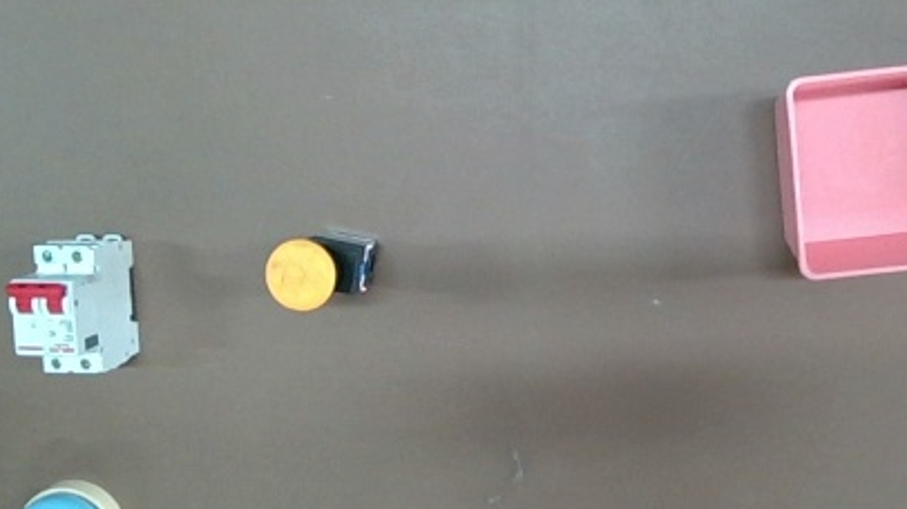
Question: If the camera were level and pointing due south, would the yellow cap at (300,273) be toward the west or east?
Answer: east

Question: Suppose the robot wants the yellow cap at (300,273) dead centre in its view. Should it rotate the camera right or left?
Answer: left

